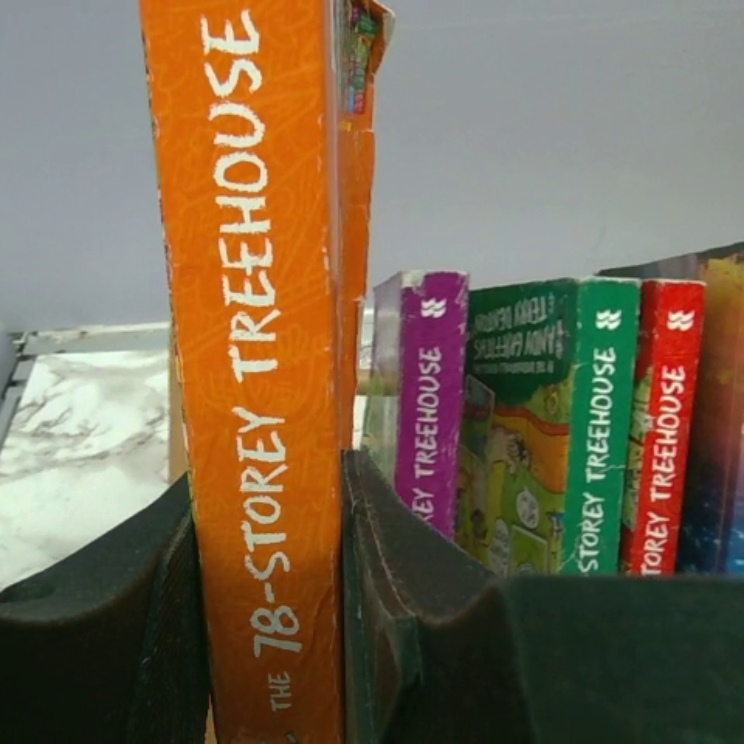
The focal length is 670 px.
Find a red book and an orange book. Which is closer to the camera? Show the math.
Red book: at (673, 298), depth: about 22.1 cm
Orange book: at (239, 58), depth: about 8.1 cm
Compare the depths: 8.1 < 22.1
Answer: orange book
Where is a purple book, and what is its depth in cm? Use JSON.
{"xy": [417, 365], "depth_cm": 23.3}
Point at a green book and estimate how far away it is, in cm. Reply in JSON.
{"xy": [554, 329], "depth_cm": 24.1}
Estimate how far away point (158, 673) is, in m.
0.071
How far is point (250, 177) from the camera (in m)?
0.085
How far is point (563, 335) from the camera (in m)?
0.234
